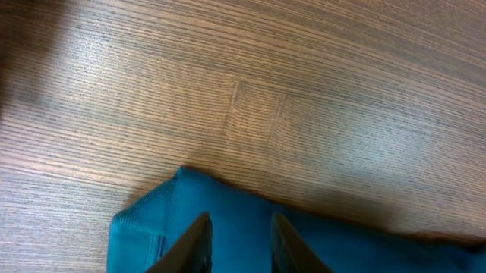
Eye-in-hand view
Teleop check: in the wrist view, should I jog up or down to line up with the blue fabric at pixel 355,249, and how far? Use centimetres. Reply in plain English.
Around 9.4 centimetres down, I think.
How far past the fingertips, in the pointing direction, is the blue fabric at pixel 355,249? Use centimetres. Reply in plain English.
6.5 centimetres more.
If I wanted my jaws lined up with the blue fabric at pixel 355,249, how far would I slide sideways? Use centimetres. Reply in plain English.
From here, 8.9 centimetres right.
